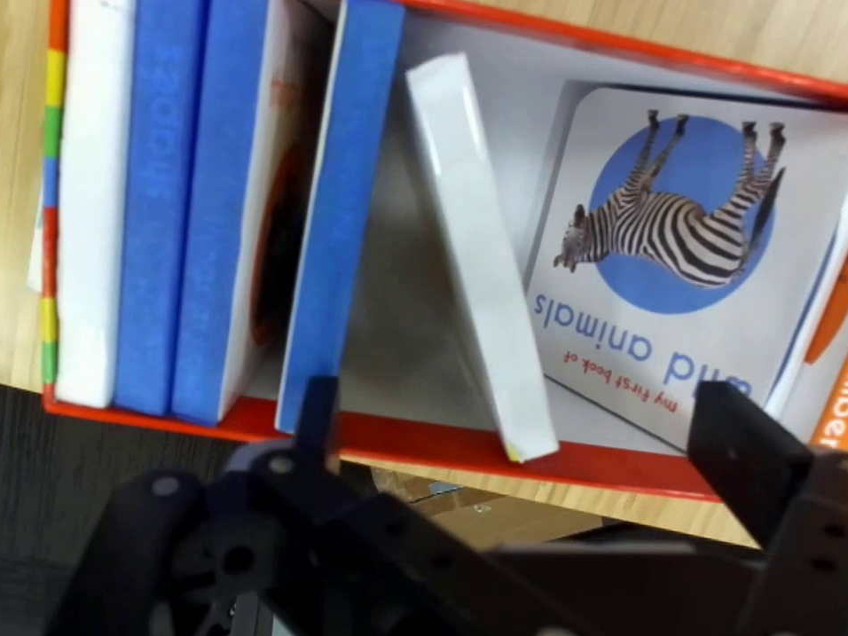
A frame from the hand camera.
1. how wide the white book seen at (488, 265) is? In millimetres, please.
15
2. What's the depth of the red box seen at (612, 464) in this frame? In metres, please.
0.180
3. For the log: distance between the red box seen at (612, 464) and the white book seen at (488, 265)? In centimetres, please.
7.2
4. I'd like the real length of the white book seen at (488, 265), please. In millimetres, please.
99
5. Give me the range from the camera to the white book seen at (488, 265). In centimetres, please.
15.0
